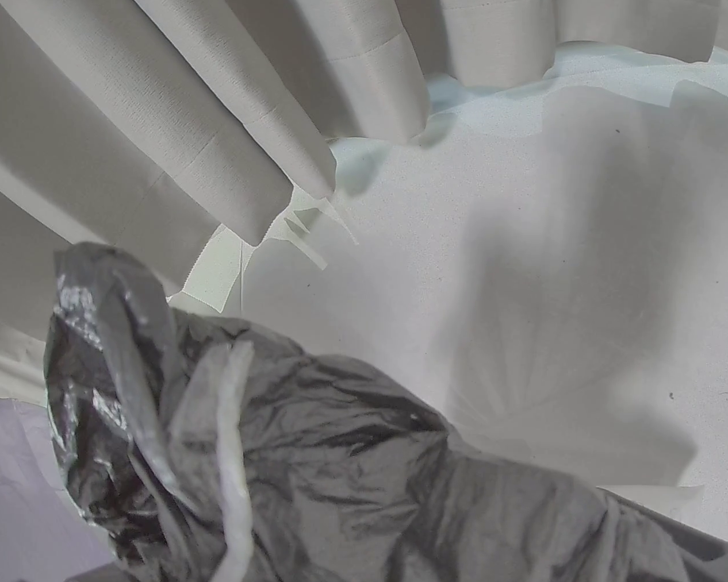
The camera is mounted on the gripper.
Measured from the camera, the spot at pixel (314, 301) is 23.3 cm away.
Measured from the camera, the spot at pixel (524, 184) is 20.2 cm away.
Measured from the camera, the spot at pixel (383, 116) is 21.9 cm away.
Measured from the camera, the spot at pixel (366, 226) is 24.8 cm away.
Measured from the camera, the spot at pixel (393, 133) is 23.0 cm away.
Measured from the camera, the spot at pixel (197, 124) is 18.0 cm away.
